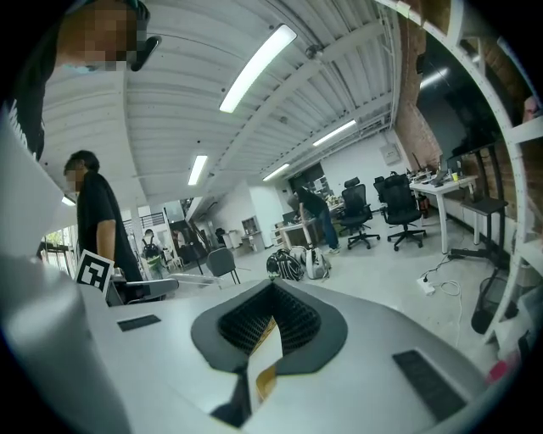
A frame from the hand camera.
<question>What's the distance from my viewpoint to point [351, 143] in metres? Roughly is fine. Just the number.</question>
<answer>3.7</answer>
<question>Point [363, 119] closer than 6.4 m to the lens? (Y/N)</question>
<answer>Y</answer>
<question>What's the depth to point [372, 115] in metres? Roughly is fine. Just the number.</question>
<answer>2.4</answer>
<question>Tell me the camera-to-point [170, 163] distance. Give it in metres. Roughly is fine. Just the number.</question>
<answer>2.2</answer>
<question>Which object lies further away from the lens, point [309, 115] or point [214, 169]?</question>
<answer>point [214, 169]</answer>
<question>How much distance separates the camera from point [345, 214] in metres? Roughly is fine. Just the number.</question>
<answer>2.3</answer>
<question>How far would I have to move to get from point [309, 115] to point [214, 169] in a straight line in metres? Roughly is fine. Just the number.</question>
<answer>2.7</answer>
